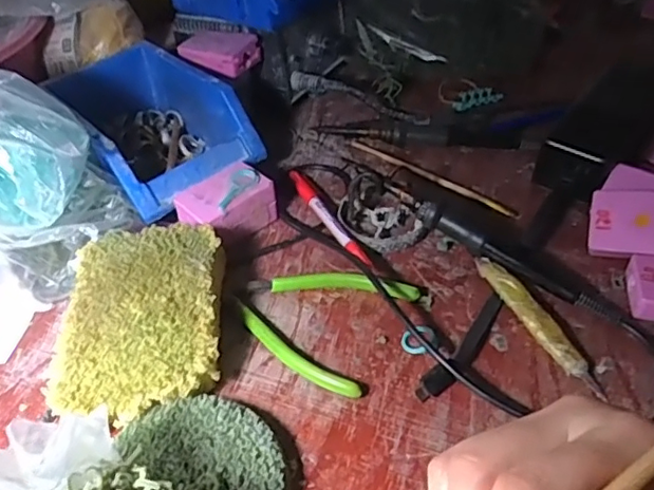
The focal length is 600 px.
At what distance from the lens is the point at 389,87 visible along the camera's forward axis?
61.3cm

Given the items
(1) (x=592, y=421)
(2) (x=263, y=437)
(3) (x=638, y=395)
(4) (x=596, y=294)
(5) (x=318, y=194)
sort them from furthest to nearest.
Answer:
(5) (x=318, y=194) > (4) (x=596, y=294) > (3) (x=638, y=395) > (2) (x=263, y=437) > (1) (x=592, y=421)

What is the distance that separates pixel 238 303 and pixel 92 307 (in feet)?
0.317

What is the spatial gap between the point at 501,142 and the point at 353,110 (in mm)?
142

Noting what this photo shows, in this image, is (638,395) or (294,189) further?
(294,189)

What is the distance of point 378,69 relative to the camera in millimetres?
629

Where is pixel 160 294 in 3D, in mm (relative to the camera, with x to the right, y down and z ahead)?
(-104, 31, 367)

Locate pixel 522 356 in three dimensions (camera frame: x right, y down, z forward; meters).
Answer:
(0.122, 0.070, 0.383)

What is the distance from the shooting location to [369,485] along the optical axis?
1.061 feet

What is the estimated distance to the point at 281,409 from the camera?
14.16 inches

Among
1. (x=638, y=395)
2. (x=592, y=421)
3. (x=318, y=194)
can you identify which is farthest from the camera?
(x=318, y=194)

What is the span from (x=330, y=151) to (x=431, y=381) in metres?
0.267

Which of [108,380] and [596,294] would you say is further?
[596,294]

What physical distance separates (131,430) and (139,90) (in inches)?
14.90

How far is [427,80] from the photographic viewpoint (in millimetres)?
637

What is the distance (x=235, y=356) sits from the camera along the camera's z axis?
1.276 ft

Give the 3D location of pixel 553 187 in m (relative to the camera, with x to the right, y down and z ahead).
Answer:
(0.178, -0.045, 0.484)

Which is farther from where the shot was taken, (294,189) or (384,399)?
(294,189)

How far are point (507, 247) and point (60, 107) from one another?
335mm

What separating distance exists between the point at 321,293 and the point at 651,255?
22.2cm

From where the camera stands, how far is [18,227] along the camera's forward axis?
0.387m

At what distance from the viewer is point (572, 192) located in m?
0.479

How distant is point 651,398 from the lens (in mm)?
356
